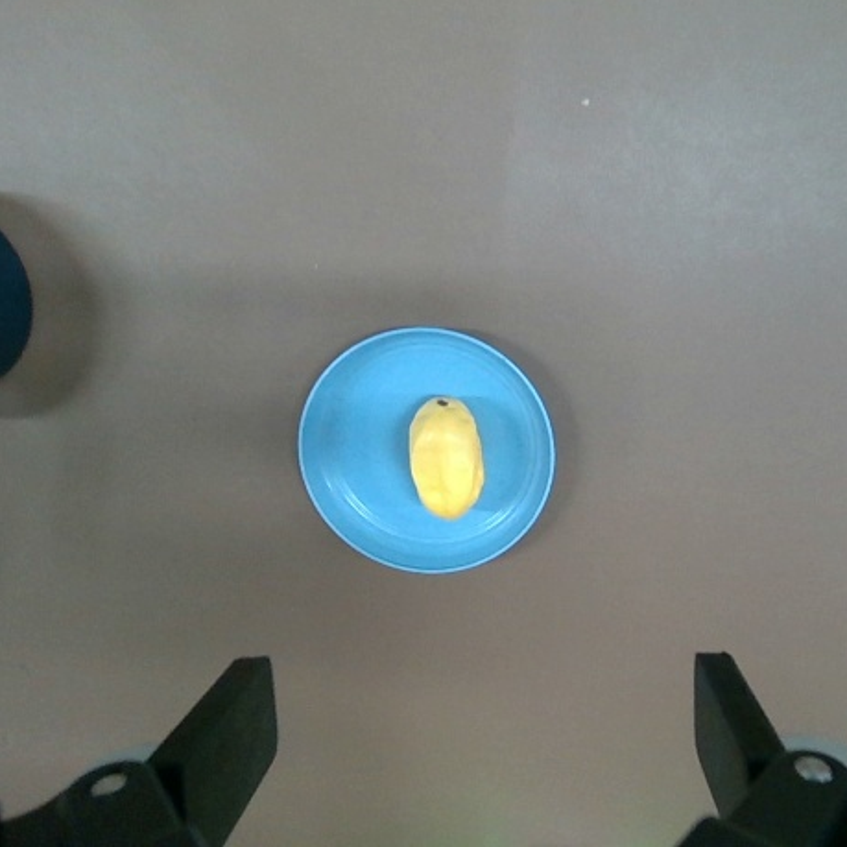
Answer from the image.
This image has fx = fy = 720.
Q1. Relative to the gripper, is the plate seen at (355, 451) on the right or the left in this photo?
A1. left

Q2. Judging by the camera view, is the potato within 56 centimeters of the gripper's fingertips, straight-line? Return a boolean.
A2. true

